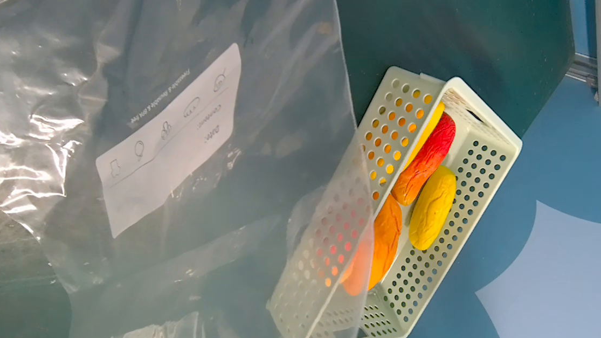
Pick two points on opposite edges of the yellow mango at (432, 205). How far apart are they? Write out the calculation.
Physical size ≈ 11.7 cm
Edge pixels: (415, 247), (449, 168)
Size in pixels = √((449 − 415)² + (247 − 168)²) = 86 px
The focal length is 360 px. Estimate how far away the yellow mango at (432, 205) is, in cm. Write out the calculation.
Distance = focal length × physical size ÷ size in pixels = 360 × 11.7 ÷ 86 = 49.0 cm
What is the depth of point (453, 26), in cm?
42.2
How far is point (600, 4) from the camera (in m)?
0.470
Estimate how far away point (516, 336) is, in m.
0.643
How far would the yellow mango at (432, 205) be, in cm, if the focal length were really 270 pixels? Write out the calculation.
Distance = focal length × physical size ÷ size in pixels = 270 × 11.7 ÷ 86 = 36.7 cm
